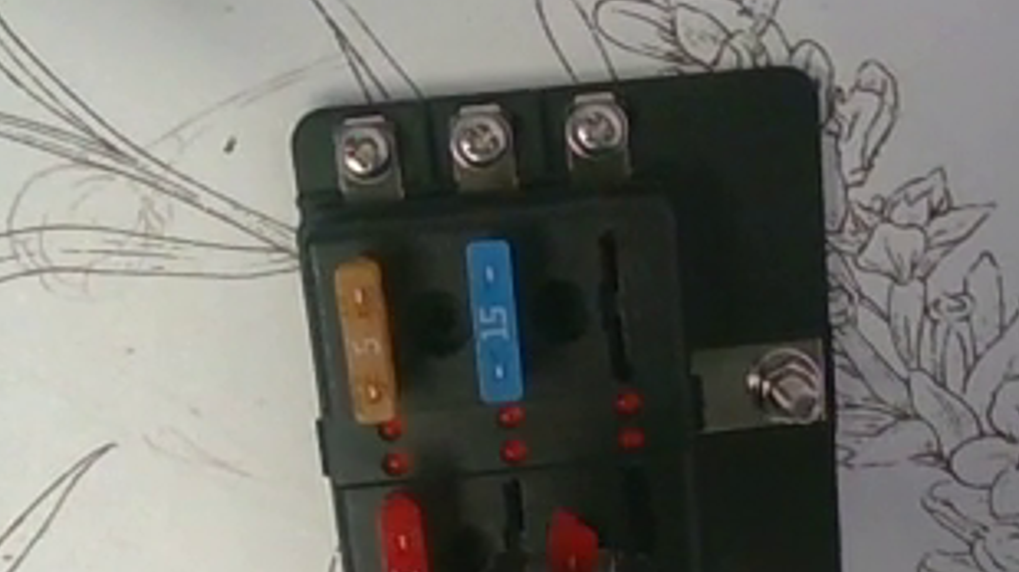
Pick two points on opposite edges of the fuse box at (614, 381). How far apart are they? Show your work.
True span ≈ 7.0 cm
Edge pixels: (317, 405), (829, 365)
Apparent span = √((829 − 317)² + (405 − 365)²) = 514 px
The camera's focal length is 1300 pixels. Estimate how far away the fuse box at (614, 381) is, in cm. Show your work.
Distance from the camera = focal length × true span ÷ apparent span = 1300 × 7.0 ÷ 514 = 17.7 cm
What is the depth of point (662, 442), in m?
0.166
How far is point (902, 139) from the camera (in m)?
0.179
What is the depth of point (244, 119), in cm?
17.4
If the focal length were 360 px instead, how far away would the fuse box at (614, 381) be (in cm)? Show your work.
Distance from the camera = focal length × true span ÷ apparent span = 360 × 7.0 ÷ 514 = 4.9 cm
